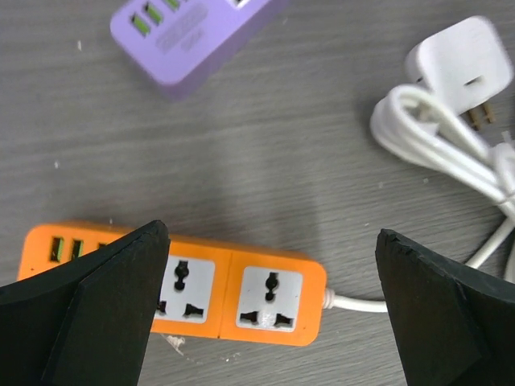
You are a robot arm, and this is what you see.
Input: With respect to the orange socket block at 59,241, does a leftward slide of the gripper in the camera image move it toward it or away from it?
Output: toward it
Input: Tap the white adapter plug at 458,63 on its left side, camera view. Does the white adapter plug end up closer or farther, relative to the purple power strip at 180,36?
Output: farther
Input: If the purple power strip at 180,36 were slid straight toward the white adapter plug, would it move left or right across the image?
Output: right
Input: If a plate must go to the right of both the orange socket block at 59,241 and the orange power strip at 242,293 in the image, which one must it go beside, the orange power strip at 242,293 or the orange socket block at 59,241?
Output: the orange power strip
